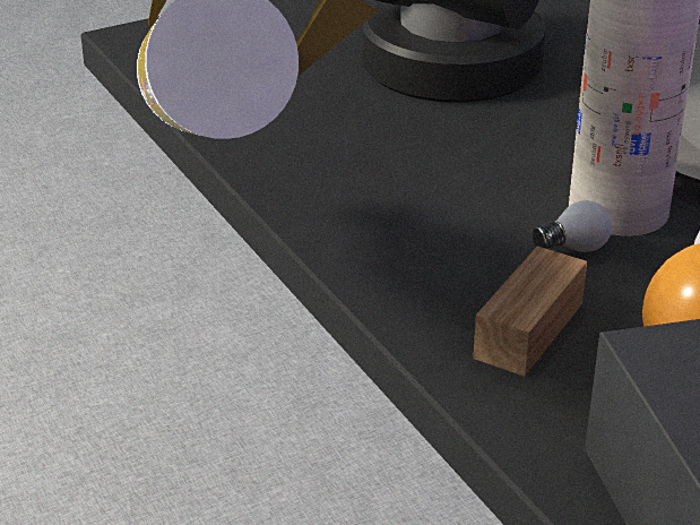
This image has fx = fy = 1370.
Query: How far from the camera would you say the bottle located at (218, 65) is?
Result: Estimated at 605 millimetres.
Query: What depth does the camera see the block located at (529, 310) at?
Result: Roughly 702 millimetres.
Query: Depth estimate for the bulb located at (577, 229), please.
Result: Approximately 780 millimetres.
Query: Along the viewing direction, how far away is the surface at (127, 196)?
Result: Roughly 2385 millimetres.
Query: How far is the bulb located at (577, 229) away from the block located at (529, 310)?
Result: It comes to 97 millimetres.
Query: Give me the depth of the surface at (180, 180).
Result: That's 2430 millimetres.
Query: Estimate the camera's range to the surface at (408, 386).
Result: I'd say 704 millimetres.
